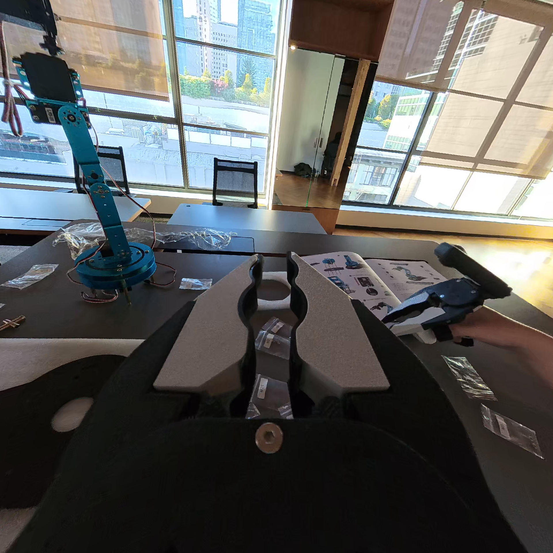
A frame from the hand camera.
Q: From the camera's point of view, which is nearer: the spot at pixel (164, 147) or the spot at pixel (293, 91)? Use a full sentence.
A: Between the spot at pixel (164, 147) and the spot at pixel (293, 91), the one closer to the camera is the spot at pixel (293, 91).
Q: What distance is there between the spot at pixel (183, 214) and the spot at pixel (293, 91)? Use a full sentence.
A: The straight-line distance between the spot at pixel (183, 214) and the spot at pixel (293, 91) is 1.81 m.
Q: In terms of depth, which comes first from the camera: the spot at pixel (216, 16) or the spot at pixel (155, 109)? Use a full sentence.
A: Between the spot at pixel (216, 16) and the spot at pixel (155, 109), the one closer to the camera is the spot at pixel (216, 16).
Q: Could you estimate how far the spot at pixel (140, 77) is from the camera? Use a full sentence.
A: The image puts the spot at pixel (140, 77) at a depth of 2.54 m.
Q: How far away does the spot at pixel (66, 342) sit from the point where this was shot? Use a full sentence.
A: As far as I can tell, the spot at pixel (66, 342) is 0.34 m from the camera.
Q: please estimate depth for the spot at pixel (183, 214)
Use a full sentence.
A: From where the picture was taken, the spot at pixel (183, 214) is about 1.85 m away.
